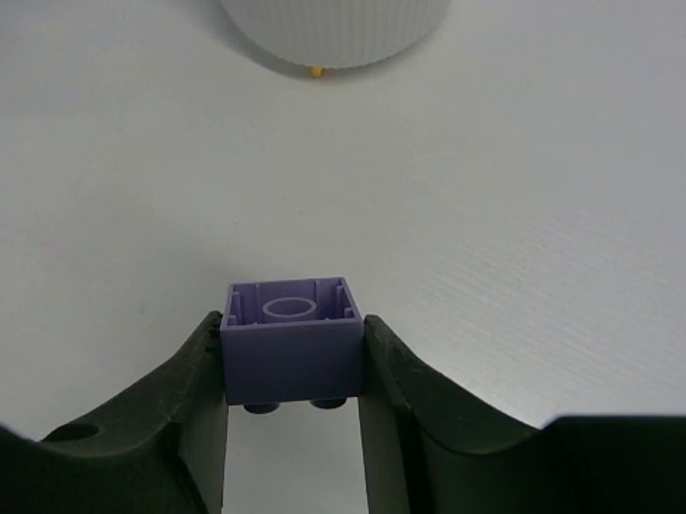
Would you say the purple brick at x=290, y=334 is wider than 6cm? (Y/N) N
Range to the purple brick at x=290, y=334? Tell me briefly. I'd estimate 12.3cm.
